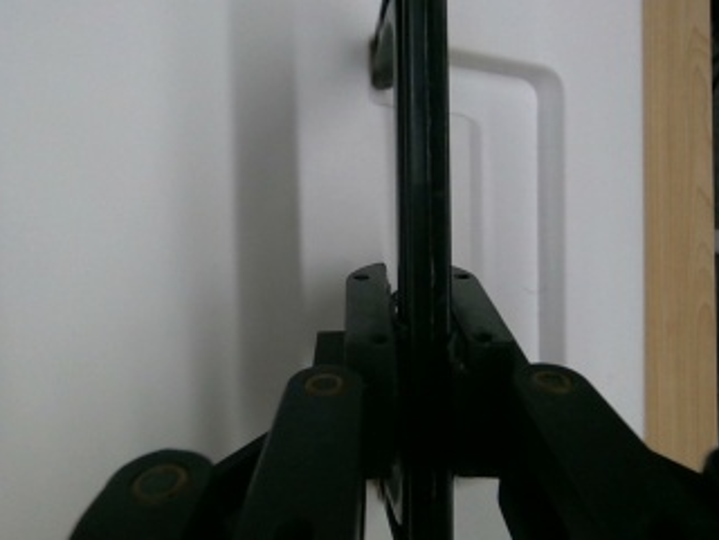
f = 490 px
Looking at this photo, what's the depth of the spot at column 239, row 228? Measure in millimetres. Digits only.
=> 238
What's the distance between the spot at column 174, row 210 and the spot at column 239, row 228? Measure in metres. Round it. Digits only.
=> 0.03
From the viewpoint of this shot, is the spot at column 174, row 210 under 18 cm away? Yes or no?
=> No
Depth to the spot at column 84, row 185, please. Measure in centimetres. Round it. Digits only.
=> 22
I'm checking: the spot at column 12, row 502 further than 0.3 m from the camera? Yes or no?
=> No
